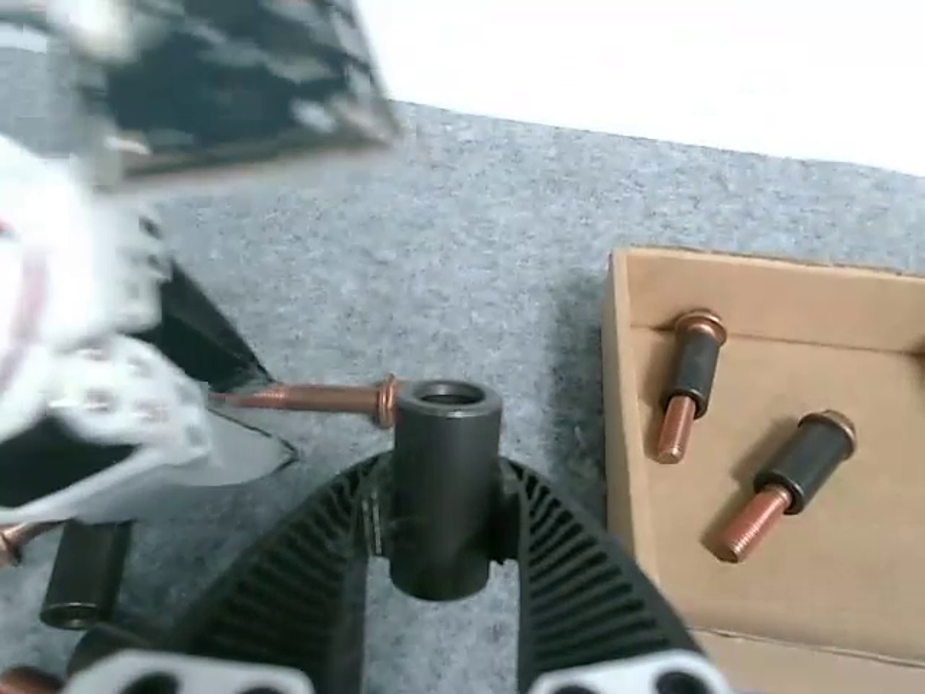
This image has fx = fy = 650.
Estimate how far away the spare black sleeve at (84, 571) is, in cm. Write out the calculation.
Real size ≈ 1.9 cm
Edges: (53, 563), (120, 582)
Size in the image = √((120 - 53)² + (582 - 563)²) = 70 px
Depth = focal length · real size / size in the image = 650 · 1.9 / 70 = 17.6 cm
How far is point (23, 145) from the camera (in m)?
0.36
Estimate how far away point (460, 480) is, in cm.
11.1
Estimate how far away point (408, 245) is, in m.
0.32
